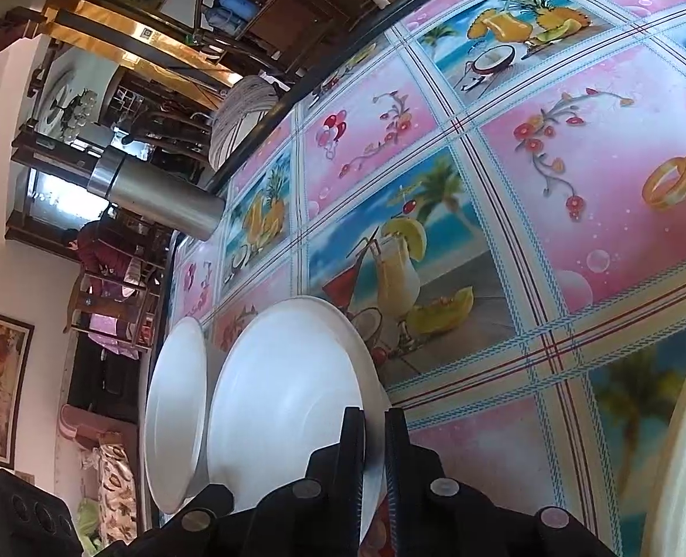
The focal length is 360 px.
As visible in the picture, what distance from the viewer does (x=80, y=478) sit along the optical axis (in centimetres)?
287.0

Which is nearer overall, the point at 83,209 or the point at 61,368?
the point at 61,368

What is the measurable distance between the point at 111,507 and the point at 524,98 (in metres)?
4.022

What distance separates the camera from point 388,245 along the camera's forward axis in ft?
0.667

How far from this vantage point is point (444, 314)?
15.9 cm

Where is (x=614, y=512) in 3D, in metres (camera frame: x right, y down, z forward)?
(0.091, 0.076, 0.075)

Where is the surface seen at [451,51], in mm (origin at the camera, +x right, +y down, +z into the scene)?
(79, -180, 231)

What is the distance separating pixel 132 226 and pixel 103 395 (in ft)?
6.415

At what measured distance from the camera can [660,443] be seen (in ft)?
0.243

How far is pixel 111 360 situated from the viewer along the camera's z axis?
351.9cm

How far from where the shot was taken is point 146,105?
16.339ft

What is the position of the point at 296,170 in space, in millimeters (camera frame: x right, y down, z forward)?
(-44, -103, 330)

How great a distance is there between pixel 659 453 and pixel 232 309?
1.086ft

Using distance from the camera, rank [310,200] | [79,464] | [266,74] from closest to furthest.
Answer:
[310,200] → [266,74] → [79,464]

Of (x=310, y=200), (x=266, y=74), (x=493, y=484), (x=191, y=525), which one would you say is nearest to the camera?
(x=191, y=525)

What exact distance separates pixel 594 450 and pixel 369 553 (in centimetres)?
11.4

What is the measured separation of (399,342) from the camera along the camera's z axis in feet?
0.566

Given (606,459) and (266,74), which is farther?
(266,74)

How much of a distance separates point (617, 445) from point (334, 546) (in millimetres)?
99

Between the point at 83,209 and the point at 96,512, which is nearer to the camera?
the point at 96,512

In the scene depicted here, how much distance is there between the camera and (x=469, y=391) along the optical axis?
13.6 cm

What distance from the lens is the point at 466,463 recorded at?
12.4 cm

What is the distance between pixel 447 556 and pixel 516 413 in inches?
3.07
